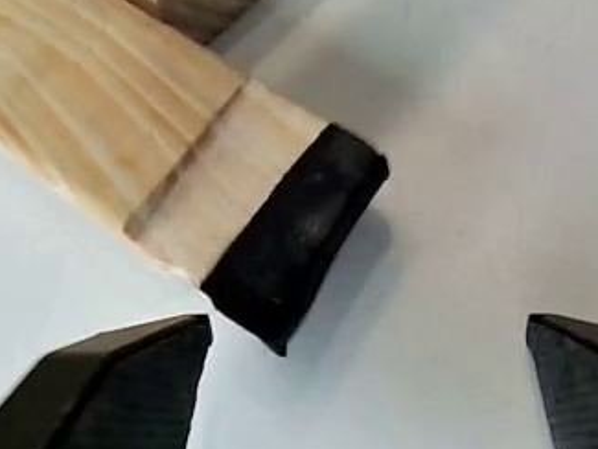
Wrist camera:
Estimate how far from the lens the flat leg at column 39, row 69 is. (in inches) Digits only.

4.5

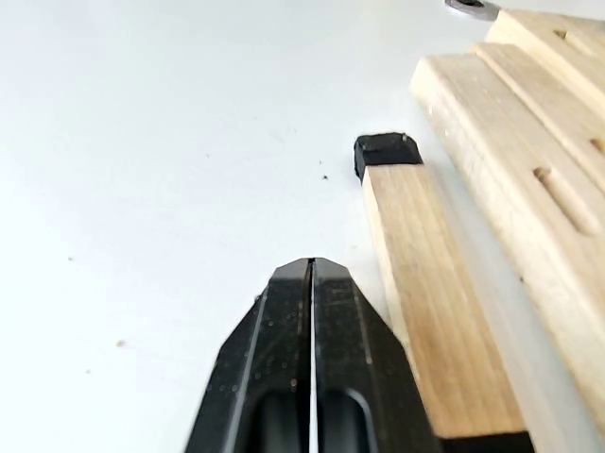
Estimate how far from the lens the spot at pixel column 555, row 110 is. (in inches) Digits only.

5.1

